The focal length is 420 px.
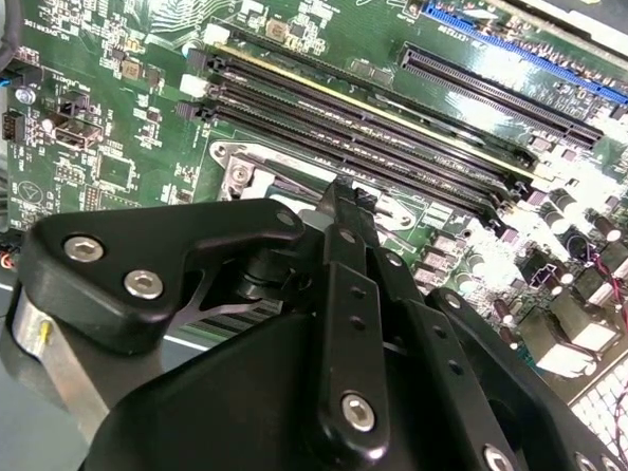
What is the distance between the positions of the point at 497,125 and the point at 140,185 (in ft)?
0.546

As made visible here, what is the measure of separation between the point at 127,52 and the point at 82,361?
148 mm

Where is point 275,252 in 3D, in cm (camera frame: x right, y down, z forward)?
(-1.0, 0.4, 10.7)

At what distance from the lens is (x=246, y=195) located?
0.194m

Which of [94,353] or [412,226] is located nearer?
[94,353]

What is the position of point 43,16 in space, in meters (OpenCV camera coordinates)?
(-0.109, -0.088, 0.166)

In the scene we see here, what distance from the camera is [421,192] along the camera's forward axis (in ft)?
0.631

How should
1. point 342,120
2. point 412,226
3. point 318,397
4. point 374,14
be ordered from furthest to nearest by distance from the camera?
1. point 412,226
2. point 342,120
3. point 374,14
4. point 318,397

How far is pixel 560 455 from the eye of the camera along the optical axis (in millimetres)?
78

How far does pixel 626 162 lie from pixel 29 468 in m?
0.287

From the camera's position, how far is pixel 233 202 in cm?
10.7

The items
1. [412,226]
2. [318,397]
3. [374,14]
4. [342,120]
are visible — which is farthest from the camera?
[412,226]

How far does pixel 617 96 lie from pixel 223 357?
6.94 inches

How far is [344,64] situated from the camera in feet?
0.559

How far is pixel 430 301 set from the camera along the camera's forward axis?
119 mm

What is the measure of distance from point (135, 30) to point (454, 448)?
7.12 inches

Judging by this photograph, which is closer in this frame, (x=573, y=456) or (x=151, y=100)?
(x=573, y=456)

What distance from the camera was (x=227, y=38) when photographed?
152 millimetres

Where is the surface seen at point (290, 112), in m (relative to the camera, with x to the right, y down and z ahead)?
(-0.010, -0.052, 0.178)

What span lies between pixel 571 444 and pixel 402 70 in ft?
0.460

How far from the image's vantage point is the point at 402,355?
91 mm

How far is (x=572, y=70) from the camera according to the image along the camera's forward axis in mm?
152

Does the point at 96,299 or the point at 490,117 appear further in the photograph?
the point at 490,117
